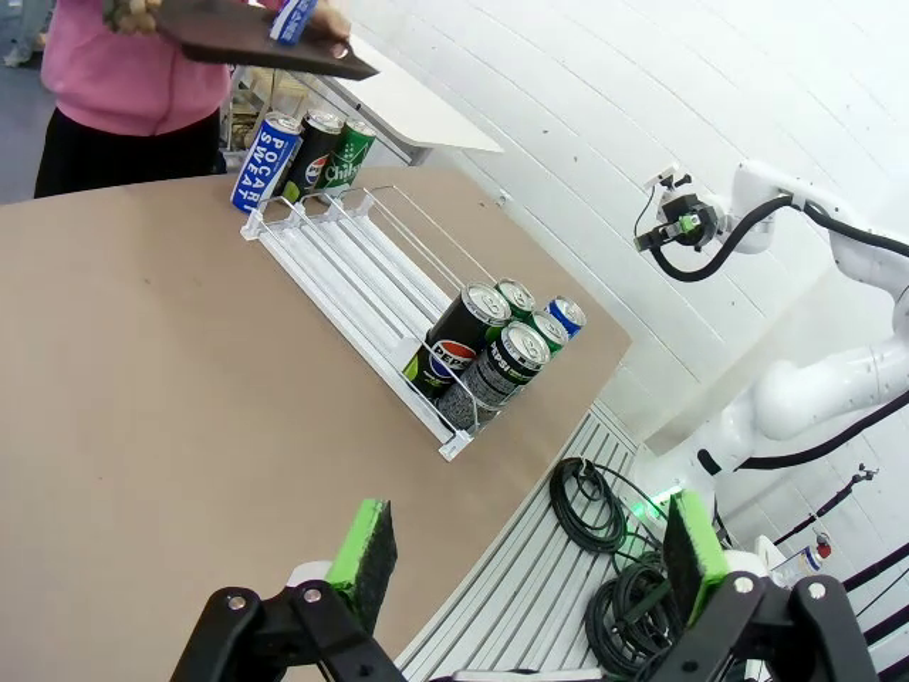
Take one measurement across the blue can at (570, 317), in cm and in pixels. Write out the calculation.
Physical span ≈ 4.9 cm
Edge pixels: (556, 299), (580, 330)
Span in the image = √((580 - 556)² + (330 - 299)²) = 39 px
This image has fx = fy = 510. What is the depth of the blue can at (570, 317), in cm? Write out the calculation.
Distance = focal length · physical span / span in the image = 510 · 4.9 / 39 = 64.1 cm
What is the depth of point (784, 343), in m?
1.64
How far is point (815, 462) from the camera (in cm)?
167.0
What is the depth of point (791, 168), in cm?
146.4
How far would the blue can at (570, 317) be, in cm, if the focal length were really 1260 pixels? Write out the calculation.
Distance = focal length · physical span / span in the image = 1260 · 4.9 / 39 = 158.3 cm
